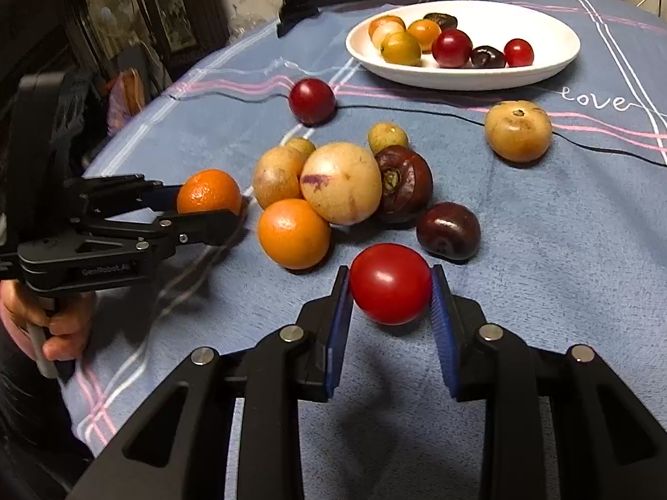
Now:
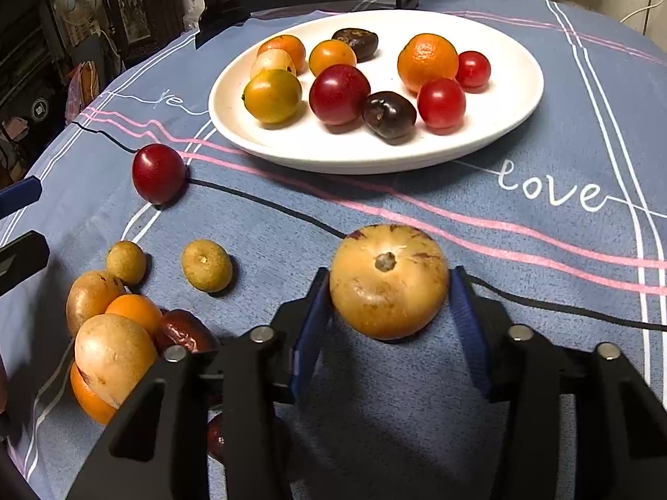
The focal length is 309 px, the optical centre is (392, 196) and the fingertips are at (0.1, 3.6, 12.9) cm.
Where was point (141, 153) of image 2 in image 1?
[299, 85]
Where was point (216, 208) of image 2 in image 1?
[372, 118]
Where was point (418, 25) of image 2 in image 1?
[485, 10]
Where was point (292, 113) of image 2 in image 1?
[418, 62]
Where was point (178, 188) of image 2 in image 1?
[331, 111]
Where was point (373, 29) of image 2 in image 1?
[452, 13]
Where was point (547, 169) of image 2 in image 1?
[590, 91]
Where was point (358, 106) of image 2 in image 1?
[468, 55]
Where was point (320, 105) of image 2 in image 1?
[443, 54]
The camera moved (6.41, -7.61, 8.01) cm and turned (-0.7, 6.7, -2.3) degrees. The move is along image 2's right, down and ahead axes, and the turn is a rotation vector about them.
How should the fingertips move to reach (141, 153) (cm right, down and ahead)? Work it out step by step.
Match in image 1: (299, 85)
Lens distortion: too large to triangulate
Estimated depth: about 15.4 cm
Right of the camera: about -16.9 cm
Down from the camera: about -2.9 cm
Offset = (right, down, depth) - fingertips = (-16.9, -2.9, 15.4) - (0.1, 3.6, 12.9) = (-17.0, -6.5, 2.5) cm
Between the fingers? no
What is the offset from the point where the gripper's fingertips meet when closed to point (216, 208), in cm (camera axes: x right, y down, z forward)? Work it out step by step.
Match in image 1: (372, 118)
Lens distortion: too large to triangulate
Estimated depth: about 16.5 cm
Right of the camera: about -10.7 cm
Down from the camera: about 0.7 cm
Offset = (right, down, depth) - fingertips = (-10.7, 0.7, 16.5) - (0.1, 3.6, 12.9) = (-10.8, -2.9, 3.6) cm
Between the fingers? no
